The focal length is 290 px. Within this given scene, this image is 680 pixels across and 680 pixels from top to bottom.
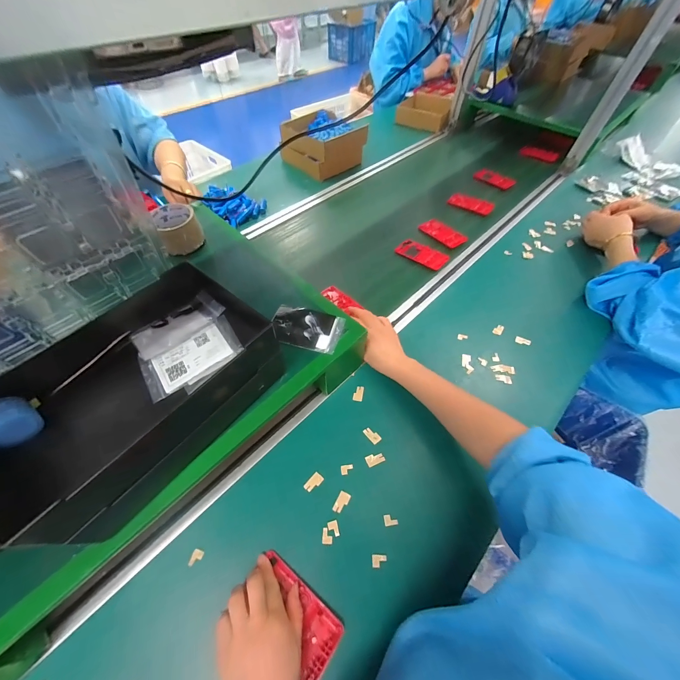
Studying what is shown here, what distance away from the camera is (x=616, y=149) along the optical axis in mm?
974

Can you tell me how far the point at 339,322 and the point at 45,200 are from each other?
32.8 centimetres

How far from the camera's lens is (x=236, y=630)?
290 millimetres

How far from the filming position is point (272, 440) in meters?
0.449

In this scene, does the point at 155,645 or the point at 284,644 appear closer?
the point at 284,644

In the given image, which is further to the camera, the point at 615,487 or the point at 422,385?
the point at 422,385

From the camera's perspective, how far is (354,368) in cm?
51.5

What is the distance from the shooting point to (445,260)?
67.0cm

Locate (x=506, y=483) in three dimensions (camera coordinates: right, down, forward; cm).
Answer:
(18.2, 15.7, 31.2)

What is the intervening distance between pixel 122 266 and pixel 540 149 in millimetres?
1327

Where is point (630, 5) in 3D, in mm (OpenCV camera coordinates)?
(1534, -1769, 1511)

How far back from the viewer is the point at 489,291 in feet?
2.185

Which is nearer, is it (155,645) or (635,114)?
(155,645)

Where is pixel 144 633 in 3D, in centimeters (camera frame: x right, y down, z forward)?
(-22.6, 34.0, 33.1)

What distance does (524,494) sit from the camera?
274 millimetres

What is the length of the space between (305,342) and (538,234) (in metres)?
0.709

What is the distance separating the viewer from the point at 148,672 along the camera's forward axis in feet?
1.024

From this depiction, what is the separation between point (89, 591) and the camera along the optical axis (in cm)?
34.5

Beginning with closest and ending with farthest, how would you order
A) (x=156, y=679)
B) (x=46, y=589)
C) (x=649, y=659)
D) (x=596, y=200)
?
(x=649, y=659), (x=46, y=589), (x=156, y=679), (x=596, y=200)

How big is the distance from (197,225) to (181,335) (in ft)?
0.944

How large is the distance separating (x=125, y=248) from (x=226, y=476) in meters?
0.323

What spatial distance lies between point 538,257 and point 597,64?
215.3 cm

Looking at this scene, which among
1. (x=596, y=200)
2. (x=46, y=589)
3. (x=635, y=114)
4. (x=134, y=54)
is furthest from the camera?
(x=635, y=114)
